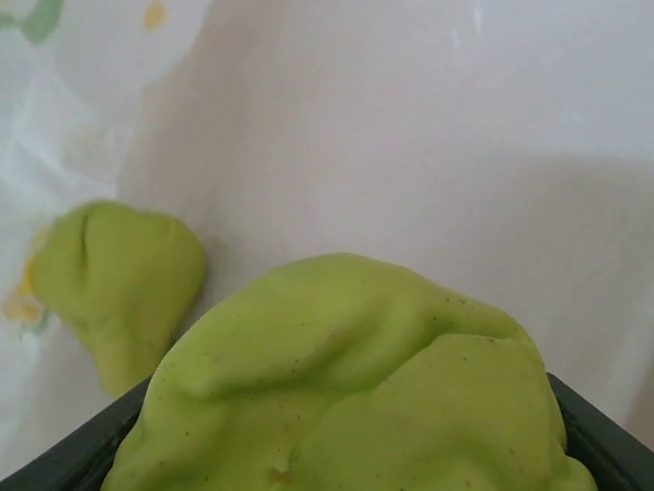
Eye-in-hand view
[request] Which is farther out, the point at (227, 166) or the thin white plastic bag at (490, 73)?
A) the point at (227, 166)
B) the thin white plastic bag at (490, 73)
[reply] A) the point at (227, 166)
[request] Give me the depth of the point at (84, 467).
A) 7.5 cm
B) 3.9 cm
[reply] A) 7.5 cm
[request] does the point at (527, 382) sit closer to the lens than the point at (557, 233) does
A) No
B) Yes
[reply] B) Yes
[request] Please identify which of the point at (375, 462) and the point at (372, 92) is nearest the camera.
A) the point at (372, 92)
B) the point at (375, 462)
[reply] B) the point at (375, 462)
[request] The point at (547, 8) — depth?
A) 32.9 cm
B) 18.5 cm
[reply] B) 18.5 cm
